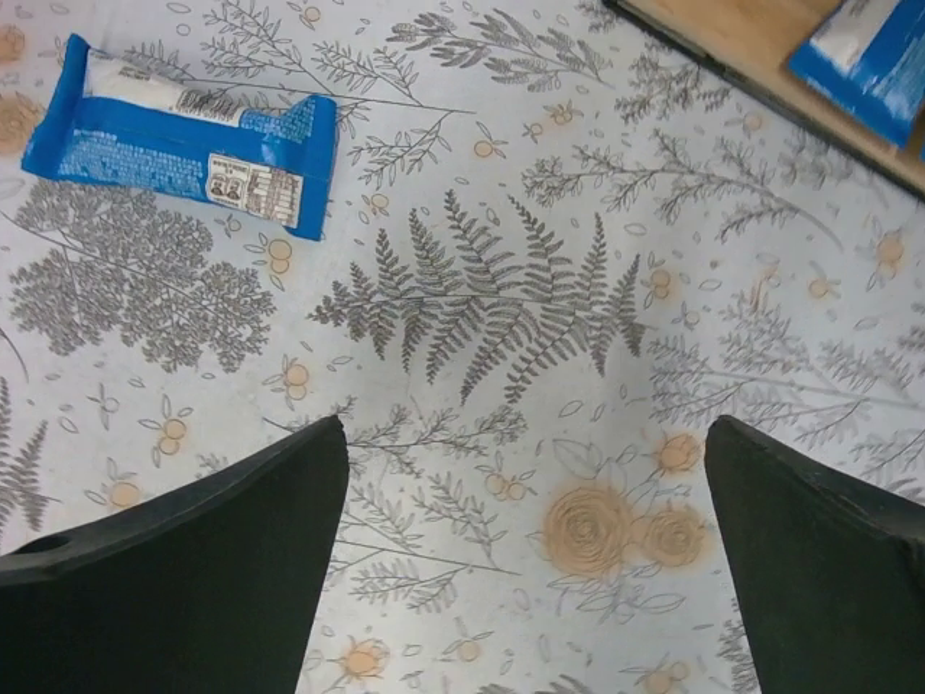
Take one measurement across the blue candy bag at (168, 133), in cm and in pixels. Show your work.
Real size ≈ 12.6 cm
Edges: (51, 104), (330, 174)
Size in pixels = √((330 − 51)² + (174 − 104)²) = 288 px
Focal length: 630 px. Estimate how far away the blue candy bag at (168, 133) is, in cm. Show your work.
Distance = focal length × real size ÷ size in pixels = 630 × 12.6 ÷ 288 = 27.6 cm
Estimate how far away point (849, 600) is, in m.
0.083
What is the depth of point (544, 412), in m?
0.295
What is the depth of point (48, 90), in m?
0.295
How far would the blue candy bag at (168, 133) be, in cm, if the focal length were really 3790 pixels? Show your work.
Distance = focal length × real size ÷ size in pixels = 3790 × 12.6 ÷ 288 = 165.8 cm
